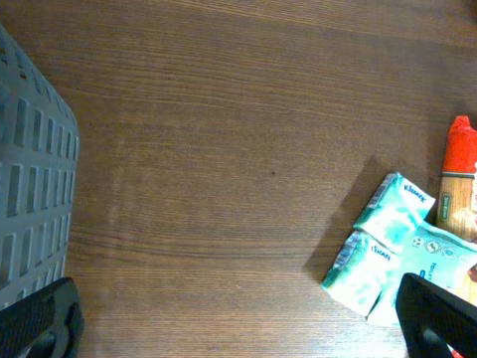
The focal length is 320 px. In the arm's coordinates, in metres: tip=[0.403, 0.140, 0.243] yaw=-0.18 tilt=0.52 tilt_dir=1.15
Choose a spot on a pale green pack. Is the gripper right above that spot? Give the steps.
Pale green pack: pixel (441, 257)
Spot straight below the gripper: (208, 222)
Gap right in the picture ≈ 0.254 m
Gap up in the picture ≈ -0.036 m
Picture right, in the arm's axes = (cos(yaw), sin(yaw)) = (cos(-0.18), sin(-0.18)) = (0.984, -0.179)
Picture up, in the arm's axes = (-sin(yaw), cos(yaw)) = (0.179, 0.984)
Move = gap right * picture right + gap up * picture up = 0.254 * (0.984, -0.179) + (-0.036) * (0.179, 0.984) = (0.243, -0.081) m
Goal = tip + move = (0.403, 0.140) + (0.243, -0.081) = (0.646, 0.059) m
Distance to move = sqrt(0.243^2 + (-0.081)^2) = 0.256 m
Lined up (within 0.02 m)? 0.256 >= 0.02, so no
